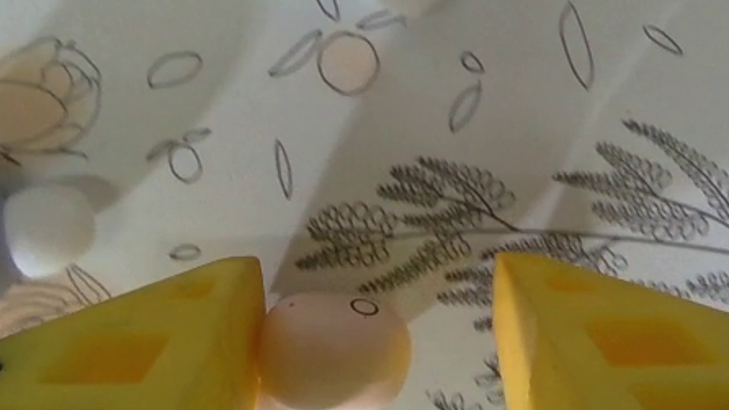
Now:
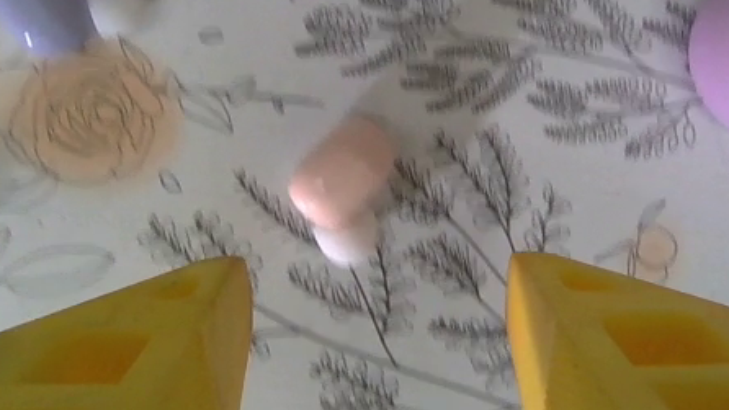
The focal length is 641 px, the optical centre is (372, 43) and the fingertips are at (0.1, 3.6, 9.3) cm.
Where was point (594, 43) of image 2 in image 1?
[696, 226]
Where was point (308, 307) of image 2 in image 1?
out of view
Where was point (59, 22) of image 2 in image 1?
out of view
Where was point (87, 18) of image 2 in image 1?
[7, 261]
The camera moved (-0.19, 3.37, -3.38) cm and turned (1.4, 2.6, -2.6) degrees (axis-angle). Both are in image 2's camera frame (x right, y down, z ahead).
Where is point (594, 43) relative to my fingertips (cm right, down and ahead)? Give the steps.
Match in image 1: (696, 226)
Lens distortion: small
Corrected for the turn = (696, 226) rotated by (-1.4, -2.6, 2.6) degrees = (654, 253)
Parallax in y = 253 - 43 = 210 px
Pixels from centre = 253 - 43 = 210 px
Depth = (focal length · move down - pixels from centre · move ahead) / parallax = (641 · 3.37 - 210 · (-3.38)) / 210 = (2160.17 - (-709.8)) / 210 = 2869.97 / 210 = 13.7 cm
Right of the camera = (x - centre x) · depth / focal length = (594 - 372) · 13.7 / 641 = 4.7 cm
Down from the camera = (y - centre y) · depth / focal length = (43 - 43) · 13.7 / 641 = 0.0 cm
From the fingertips = (right, down, depth) - fingertips = (4.7, 0.0, 13.7) - (0.1, 3.6, 9.3) = (4.6, -3.6, 4.4) cm
Is that point where the fingertips would close? no
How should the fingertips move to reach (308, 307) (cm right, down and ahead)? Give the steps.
Match in image 1: out of view, so can't triangulate
Estimated depth ≈ 12.9 cm
Right of the camera = (x - centre x) · depth / focal length = (308 - 372) · 12.9 / 641 = -1.3 cm
Down from the camera = (y - centre y) · depth / focal length = (307 - 43) · 12.9 / 641 = 5.3 cm
From the fingertips = (right, down, depth) - fingertips = (-1.3, 5.3, 12.9) - (0.1, 3.6, 9.3) = (-1.4, 1.7, 3.6) cm
Is that point where the fingertips would close? no
